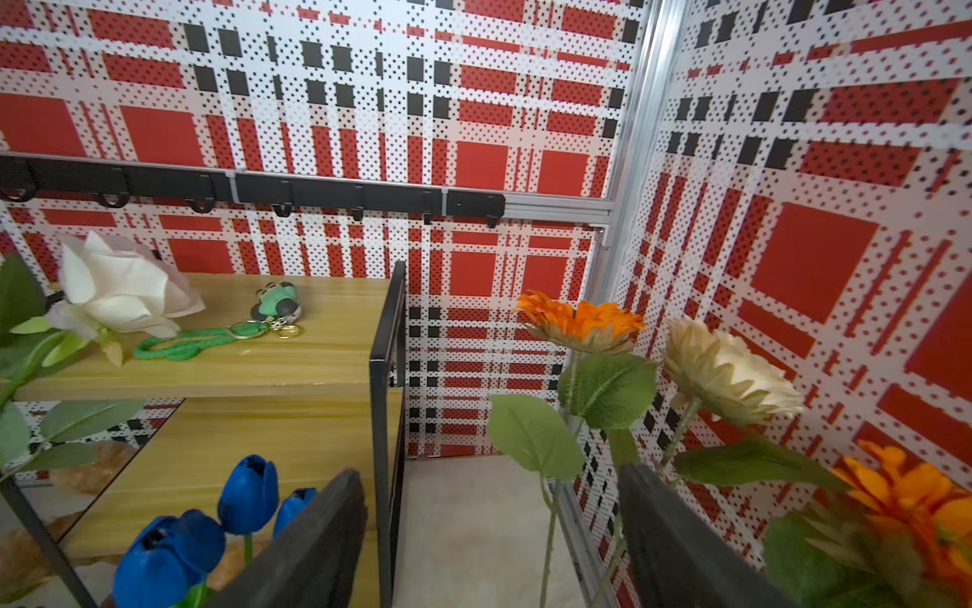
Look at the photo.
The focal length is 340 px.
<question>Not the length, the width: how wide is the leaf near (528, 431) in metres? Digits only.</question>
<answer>0.049</answer>
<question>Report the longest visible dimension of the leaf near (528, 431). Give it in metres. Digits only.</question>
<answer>0.083</answer>
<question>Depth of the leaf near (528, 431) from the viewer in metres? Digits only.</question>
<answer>0.250</answer>
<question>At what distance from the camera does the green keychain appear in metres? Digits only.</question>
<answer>0.335</answer>
